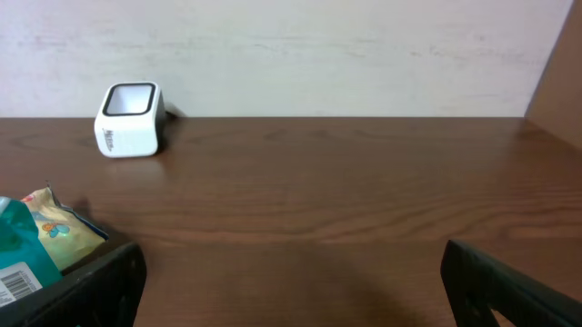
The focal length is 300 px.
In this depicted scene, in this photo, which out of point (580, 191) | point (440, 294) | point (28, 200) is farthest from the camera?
point (580, 191)

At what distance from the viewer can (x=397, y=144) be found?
0.511m

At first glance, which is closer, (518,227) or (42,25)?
(518,227)

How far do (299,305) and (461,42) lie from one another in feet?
1.808

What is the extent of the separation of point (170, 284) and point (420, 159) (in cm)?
39.5

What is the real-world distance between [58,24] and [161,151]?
0.956 feet

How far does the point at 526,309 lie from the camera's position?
64mm

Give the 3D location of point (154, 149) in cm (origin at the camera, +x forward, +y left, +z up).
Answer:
(45.8, 20.9, 2.0)

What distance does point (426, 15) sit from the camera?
1.706 ft

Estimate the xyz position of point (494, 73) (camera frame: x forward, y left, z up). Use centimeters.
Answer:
(57.7, -40.7, 17.6)

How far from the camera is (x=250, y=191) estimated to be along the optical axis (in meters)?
0.393

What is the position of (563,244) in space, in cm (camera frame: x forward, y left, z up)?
(31.9, -29.9, -9.0)

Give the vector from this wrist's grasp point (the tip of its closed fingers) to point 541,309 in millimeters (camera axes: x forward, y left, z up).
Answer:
(-35, -52, 5)

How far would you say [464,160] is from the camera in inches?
18.48

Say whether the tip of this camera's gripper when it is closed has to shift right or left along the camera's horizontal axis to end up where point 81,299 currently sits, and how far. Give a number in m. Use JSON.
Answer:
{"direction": "left", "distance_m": 0.047}

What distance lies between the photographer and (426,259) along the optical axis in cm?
29.9

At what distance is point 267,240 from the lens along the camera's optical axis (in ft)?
1.045

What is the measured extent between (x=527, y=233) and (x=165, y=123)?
589mm

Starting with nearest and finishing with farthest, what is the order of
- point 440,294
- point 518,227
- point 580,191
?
point 440,294, point 518,227, point 580,191

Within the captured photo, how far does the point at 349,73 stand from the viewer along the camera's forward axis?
1.859 feet

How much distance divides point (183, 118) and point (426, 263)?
0.500 metres

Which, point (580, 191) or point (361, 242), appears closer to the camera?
point (361, 242)

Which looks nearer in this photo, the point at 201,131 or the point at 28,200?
the point at 28,200

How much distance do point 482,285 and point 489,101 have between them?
0.664 metres

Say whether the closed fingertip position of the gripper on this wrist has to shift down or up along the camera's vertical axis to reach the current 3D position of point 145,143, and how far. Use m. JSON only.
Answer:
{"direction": "up", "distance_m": 0.064}

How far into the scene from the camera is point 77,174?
419 millimetres

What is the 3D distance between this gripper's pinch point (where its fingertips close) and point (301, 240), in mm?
230
